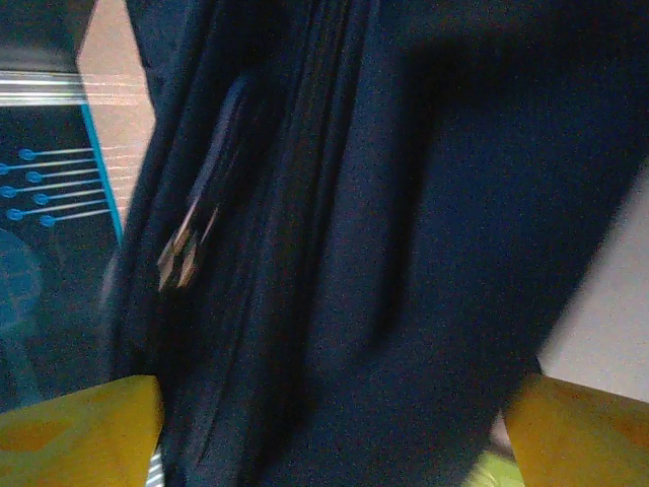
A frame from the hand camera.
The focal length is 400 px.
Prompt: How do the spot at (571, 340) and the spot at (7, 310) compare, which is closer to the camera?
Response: spot at (571, 340)

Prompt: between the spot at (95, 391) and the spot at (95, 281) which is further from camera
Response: spot at (95, 281)

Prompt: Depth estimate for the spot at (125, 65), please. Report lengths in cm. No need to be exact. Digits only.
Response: 45

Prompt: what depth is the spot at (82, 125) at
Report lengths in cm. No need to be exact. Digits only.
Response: 69

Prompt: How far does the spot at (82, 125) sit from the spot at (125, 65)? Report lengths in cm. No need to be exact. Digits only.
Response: 31

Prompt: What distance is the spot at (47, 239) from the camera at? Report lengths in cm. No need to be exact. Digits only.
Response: 65

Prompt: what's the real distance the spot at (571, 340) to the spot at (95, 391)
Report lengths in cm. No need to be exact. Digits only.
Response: 16

